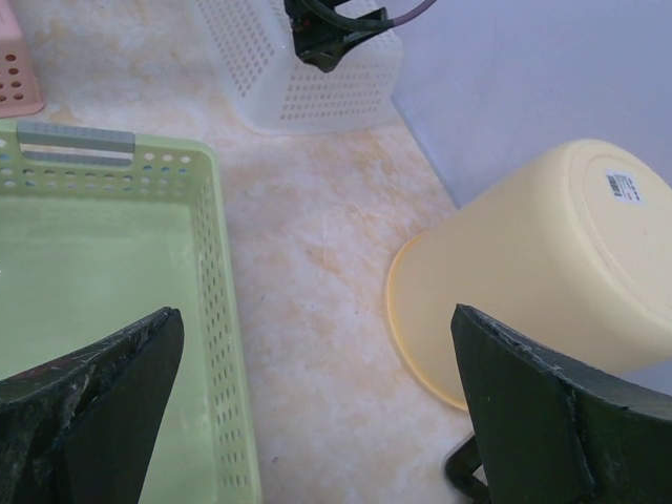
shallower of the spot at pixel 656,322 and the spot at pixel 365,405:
The spot at pixel 656,322.
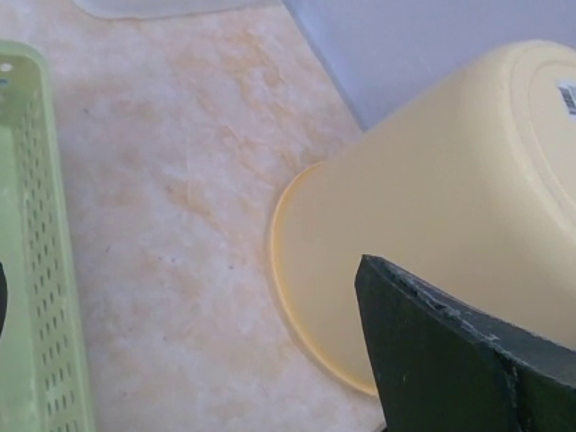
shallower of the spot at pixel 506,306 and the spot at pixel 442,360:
The spot at pixel 442,360.
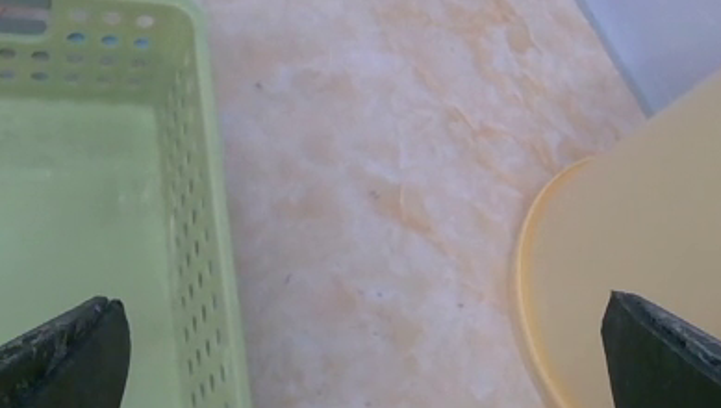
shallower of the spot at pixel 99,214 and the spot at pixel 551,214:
The spot at pixel 99,214.
